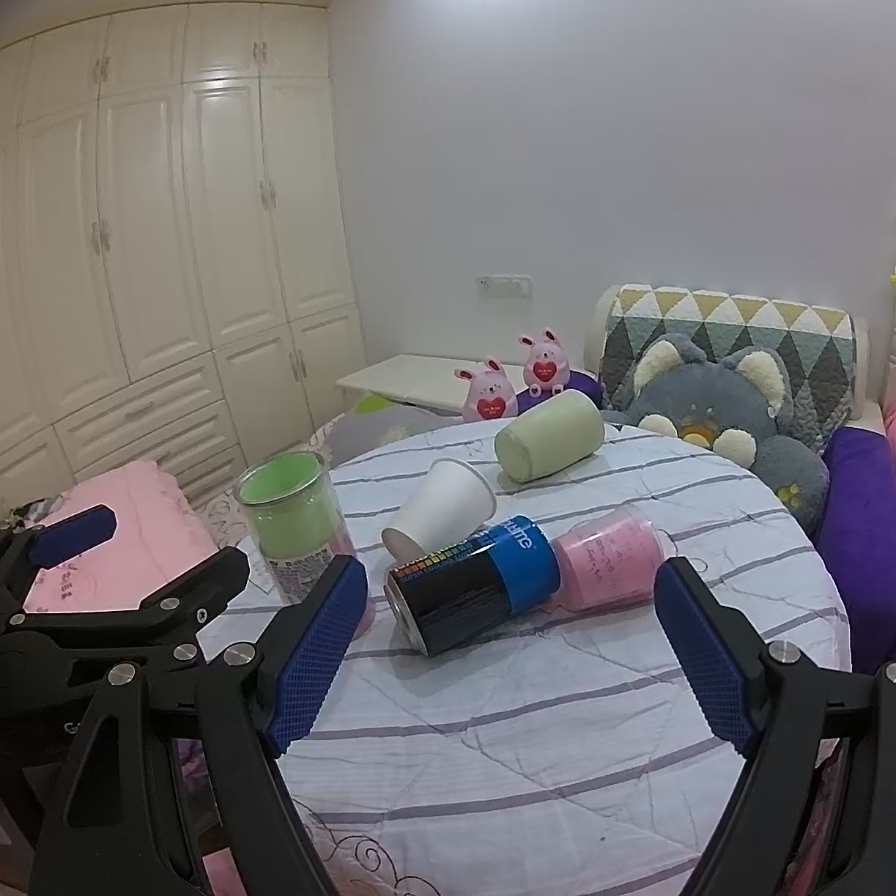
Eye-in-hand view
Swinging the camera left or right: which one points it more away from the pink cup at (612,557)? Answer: left
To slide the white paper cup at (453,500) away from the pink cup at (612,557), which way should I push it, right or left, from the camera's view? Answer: left
